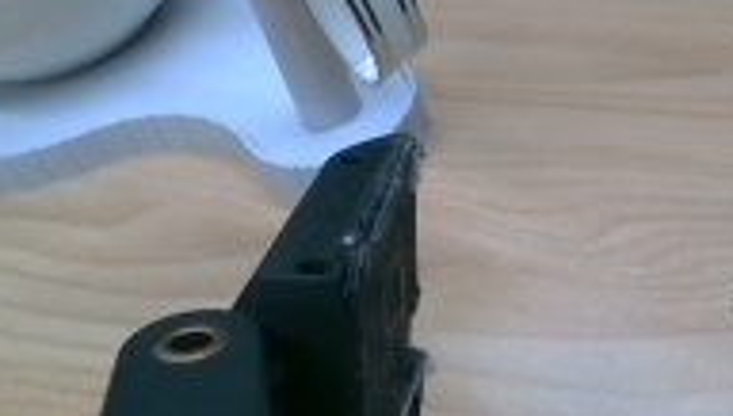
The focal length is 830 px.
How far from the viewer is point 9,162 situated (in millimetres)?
307

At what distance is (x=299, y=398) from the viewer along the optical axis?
80 millimetres

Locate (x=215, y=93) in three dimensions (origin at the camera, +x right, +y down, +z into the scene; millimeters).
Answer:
(-50, -40, 299)

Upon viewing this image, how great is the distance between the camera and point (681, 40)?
0.880ft

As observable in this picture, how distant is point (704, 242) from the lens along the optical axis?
209 mm

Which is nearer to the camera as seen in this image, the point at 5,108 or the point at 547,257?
the point at 547,257

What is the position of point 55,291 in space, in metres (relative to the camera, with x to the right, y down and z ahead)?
(-0.091, 0.025, 0.270)

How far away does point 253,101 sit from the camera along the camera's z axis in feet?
0.948

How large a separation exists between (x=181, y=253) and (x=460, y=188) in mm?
86

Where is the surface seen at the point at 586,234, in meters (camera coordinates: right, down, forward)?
(0.061, 0.007, 0.223)

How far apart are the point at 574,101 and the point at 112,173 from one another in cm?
16.0

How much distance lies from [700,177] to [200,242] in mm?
151

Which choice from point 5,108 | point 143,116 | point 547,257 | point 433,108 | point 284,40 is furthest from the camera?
point 5,108

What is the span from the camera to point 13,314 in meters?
0.269

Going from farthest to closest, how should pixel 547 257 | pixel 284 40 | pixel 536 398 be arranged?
pixel 284 40, pixel 547 257, pixel 536 398

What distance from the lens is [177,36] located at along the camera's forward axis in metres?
0.333

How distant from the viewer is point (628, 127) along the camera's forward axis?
24.7cm

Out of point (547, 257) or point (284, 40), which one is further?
point (284, 40)

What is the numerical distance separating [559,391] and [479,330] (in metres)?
0.028

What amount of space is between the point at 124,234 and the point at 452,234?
0.108 metres

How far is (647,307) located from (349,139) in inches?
4.19

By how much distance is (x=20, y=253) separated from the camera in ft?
0.945

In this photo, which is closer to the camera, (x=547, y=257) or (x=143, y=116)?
(x=547, y=257)
